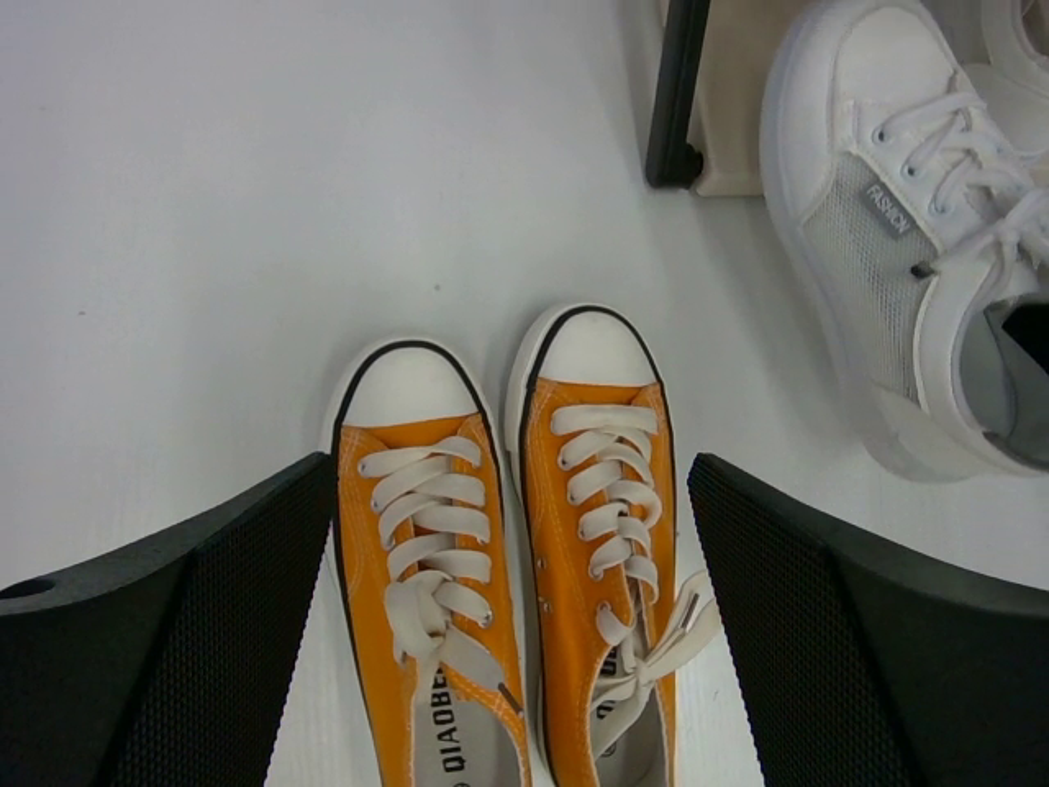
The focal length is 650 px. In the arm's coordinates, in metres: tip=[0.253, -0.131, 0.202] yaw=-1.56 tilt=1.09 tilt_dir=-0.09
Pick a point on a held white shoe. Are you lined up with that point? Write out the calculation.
Held white shoe: pixel (885, 246)
Where the gripper would land if it went straight down: (455, 500)
Gap right in the image ≈ 0.180 m
Gap up in the image ≈ 0.109 m
Image right, in the arm's axes = (cos(yaw), sin(yaw)) = (cos(-1.56), sin(-1.56)) = (0.011, -1.000)
Image up, in the arm's axes = (-sin(yaw), cos(yaw)) = (1.000, 0.011)
Move = gap right · image right + gap up · image up = 0.180 · (0.011, -1.000) + 0.109 · (1.000, 0.011) = (0.111, -0.179) m
Target = tip + move = (0.253, -0.131) + (0.111, -0.179) = (0.364, -0.310) m
Distance to move = √(0.111² + (-0.179)²) = 0.211 m
Lined up (within 0.02 m)? 0.211 ≥ 0.02, so no
